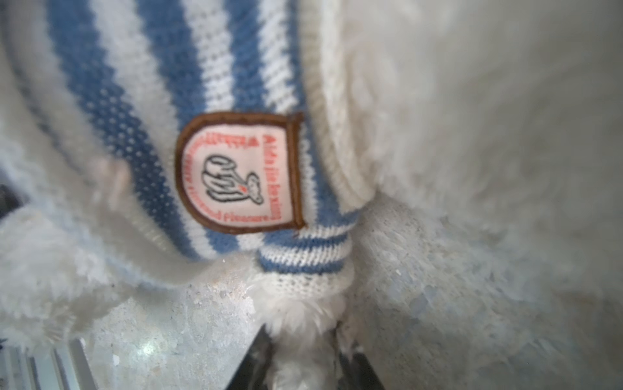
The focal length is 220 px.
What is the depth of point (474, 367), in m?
0.086
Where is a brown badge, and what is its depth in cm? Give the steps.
Location: (237, 152)
Edges: (175, 174), (298, 171)
Span in the image = √((298 − 175)² + (174 − 171)²) = 123 px
Real span ≈ 3.4 cm
Distance = focal length × real span ÷ span in the image = 220 × 3.4 ÷ 123 = 6.1 cm
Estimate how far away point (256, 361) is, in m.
0.071
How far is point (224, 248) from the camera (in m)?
0.075
